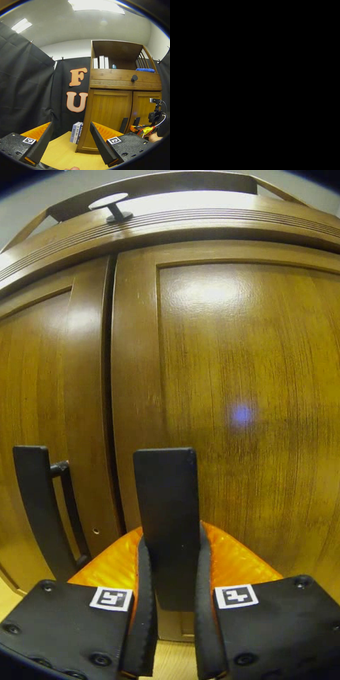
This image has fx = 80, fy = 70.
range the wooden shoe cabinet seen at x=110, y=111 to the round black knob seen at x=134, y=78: 25.9 centimeters.
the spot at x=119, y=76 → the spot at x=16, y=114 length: 95.8 centimeters.
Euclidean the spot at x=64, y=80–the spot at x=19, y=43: 92.2 centimeters.
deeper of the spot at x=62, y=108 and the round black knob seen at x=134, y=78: The spot at x=62, y=108.
